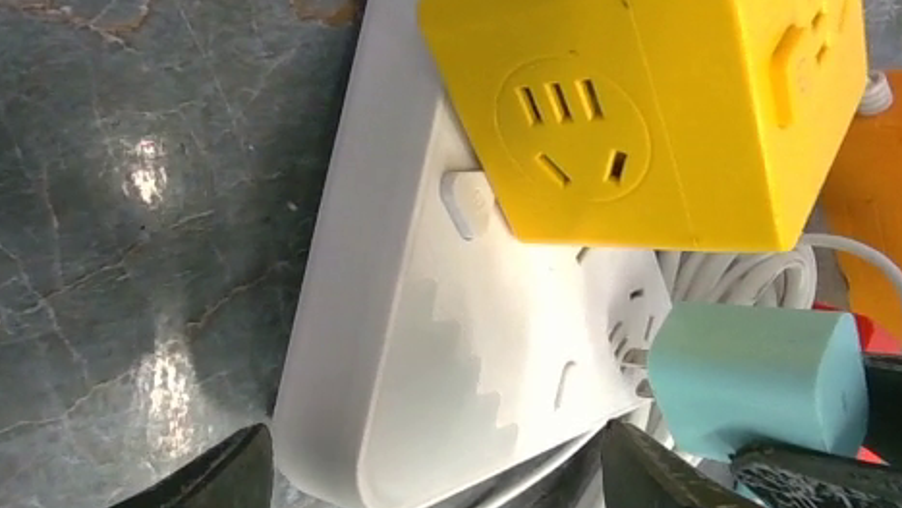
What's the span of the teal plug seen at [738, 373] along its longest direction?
5.1 cm
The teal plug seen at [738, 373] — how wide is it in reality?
3.2 cm
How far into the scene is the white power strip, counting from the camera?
16.4 cm
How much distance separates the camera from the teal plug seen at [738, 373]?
17.3 cm
